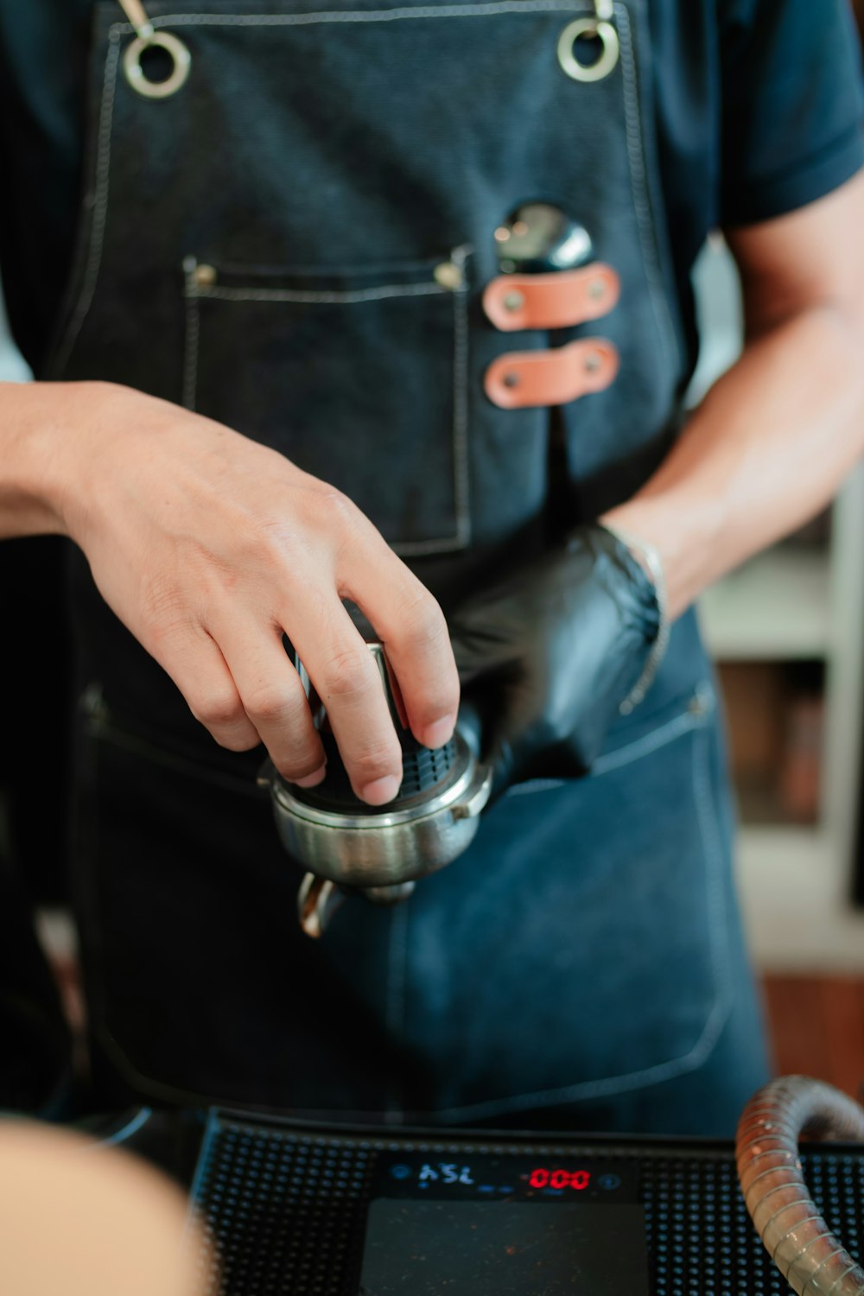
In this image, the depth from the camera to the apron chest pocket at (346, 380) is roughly 83.8 centimeters.
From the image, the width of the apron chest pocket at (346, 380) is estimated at 11.9 centimeters.
